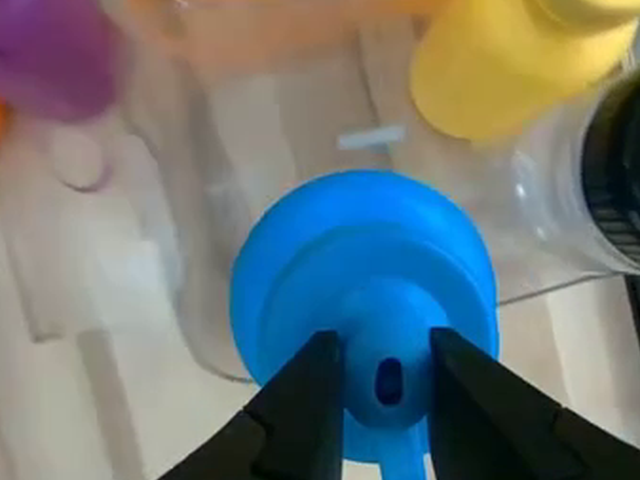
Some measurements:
Q: the spot at pixel [413, 192] vs the spot at pixel [456, 124], which is further away
A: It's the spot at pixel [456, 124].
Q: what is distance of the spot at pixel [101, 473] to the camera
A: It's roughly 367 millimetres from the lens.
Q: What's the distance from my viewpoint to the spot at pixel [14, 435]?
A: Somewhere near 365 millimetres.
Q: What's the depth to the spot at pixel [331, 236]?
A: Approximately 122 millimetres.
Q: Checking: how far is the spot at pixel [612, 266] from my camera right now?
A: It's about 214 millimetres away.
